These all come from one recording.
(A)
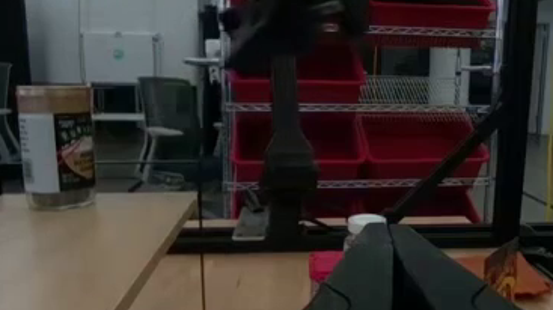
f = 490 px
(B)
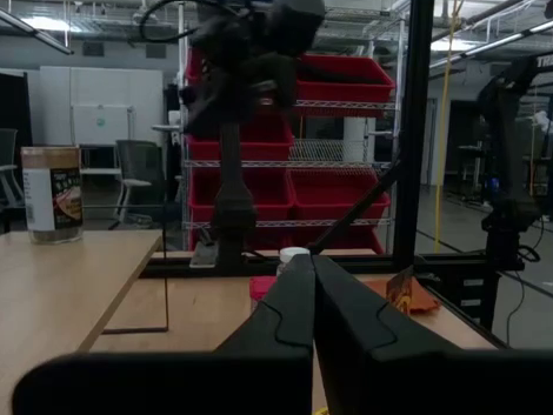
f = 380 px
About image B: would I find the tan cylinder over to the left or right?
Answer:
left
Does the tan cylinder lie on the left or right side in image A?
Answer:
left
